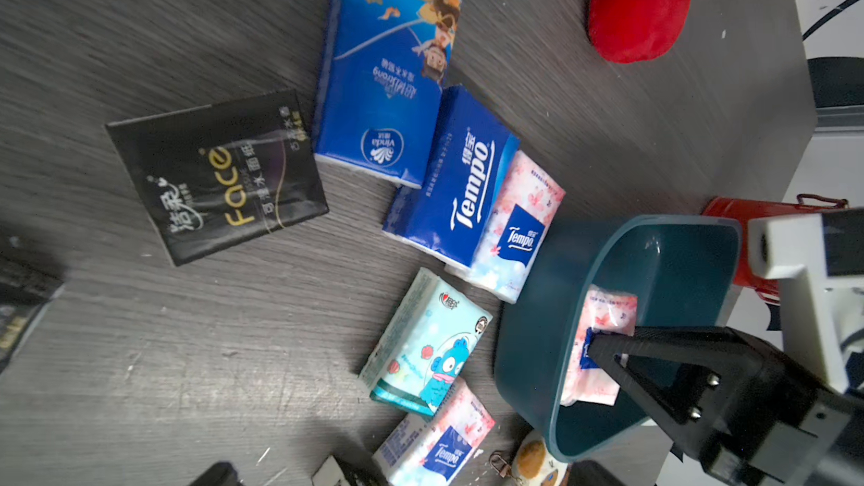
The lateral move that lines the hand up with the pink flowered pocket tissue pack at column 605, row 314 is 132 millimetres to the right.
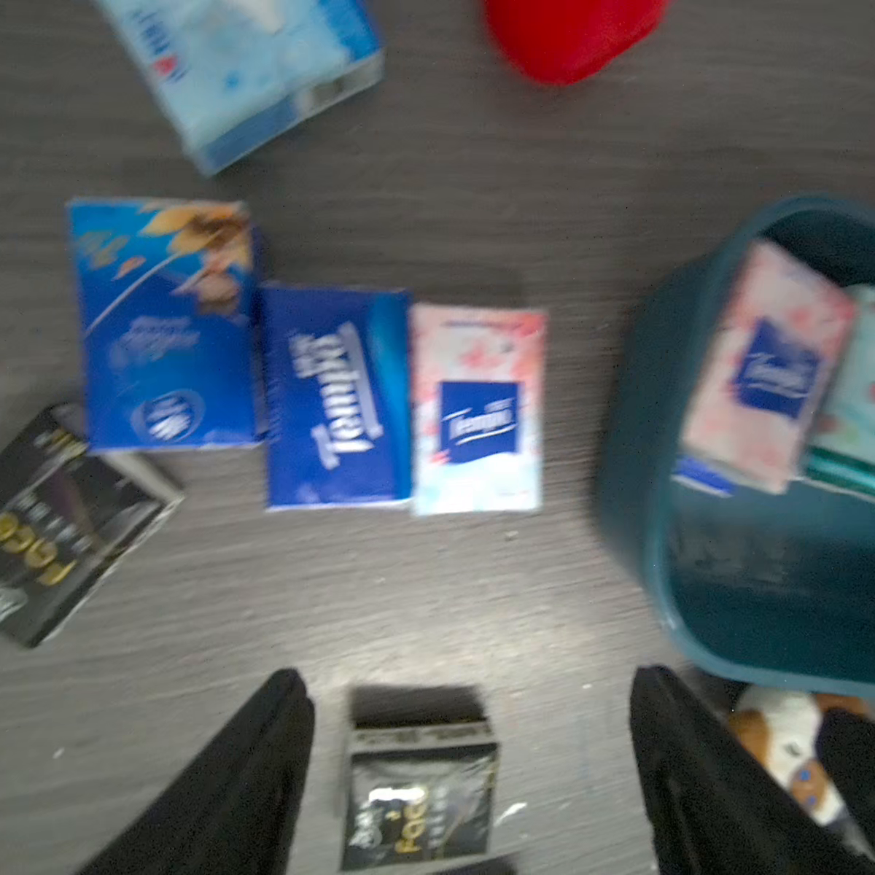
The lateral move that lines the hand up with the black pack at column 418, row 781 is 16 millimetres to the left.
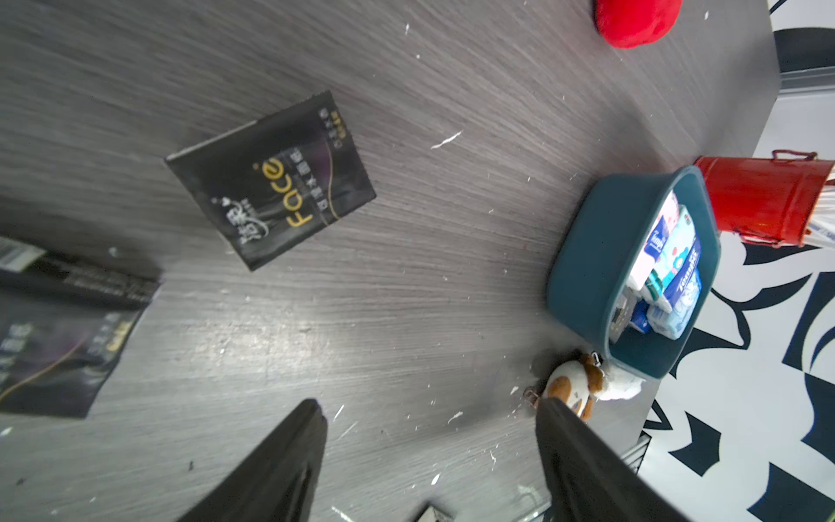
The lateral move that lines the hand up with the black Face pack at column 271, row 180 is 58 millimetres to the left.
